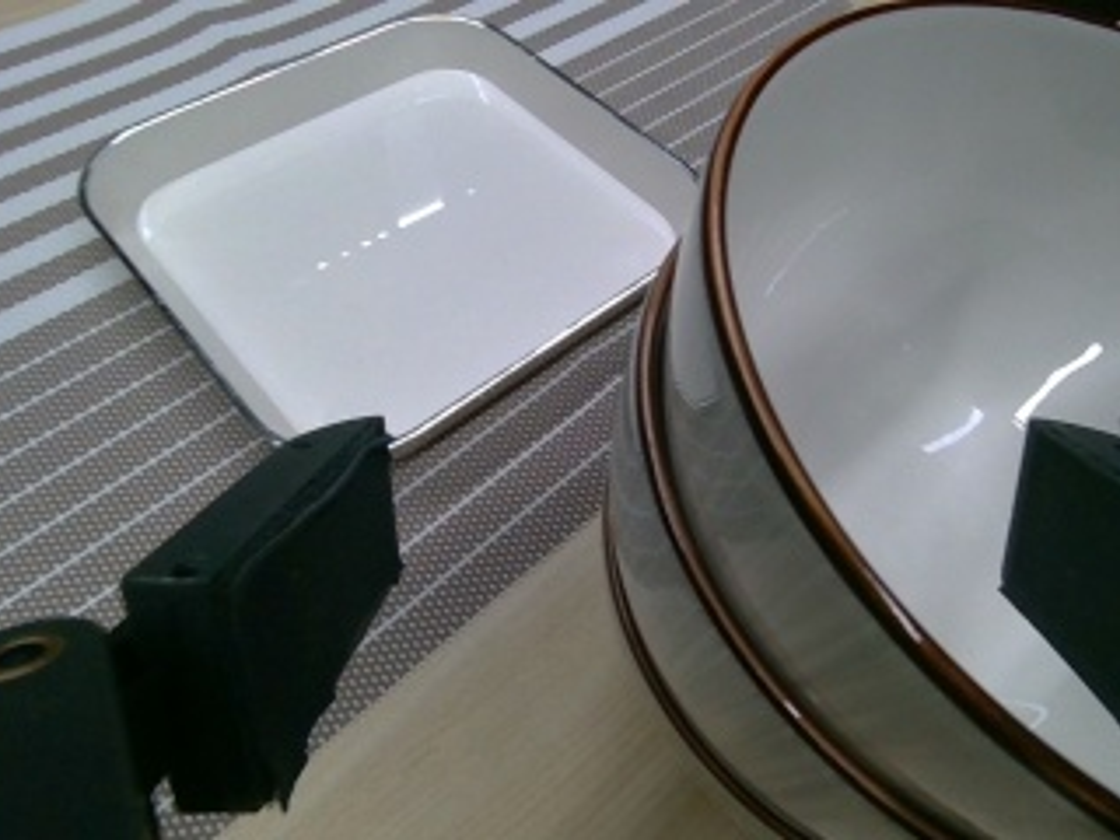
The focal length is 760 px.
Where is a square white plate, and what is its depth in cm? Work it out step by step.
Pixel: (390, 218)
Edges: (194, 339), (573, 87)
Span in the image = sqrt((573 - 194)^2 + (339 - 87)^2) = 455 px
Physical span: about 15.0 cm
Distance = focal length * physical span / span in the image = 760 * 15.0 / 455 = 25.1 cm
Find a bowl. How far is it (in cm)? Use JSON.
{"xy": [1027, 225], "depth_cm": 13.9}
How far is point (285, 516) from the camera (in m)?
0.074
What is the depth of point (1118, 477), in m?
0.075
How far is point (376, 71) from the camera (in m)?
0.279
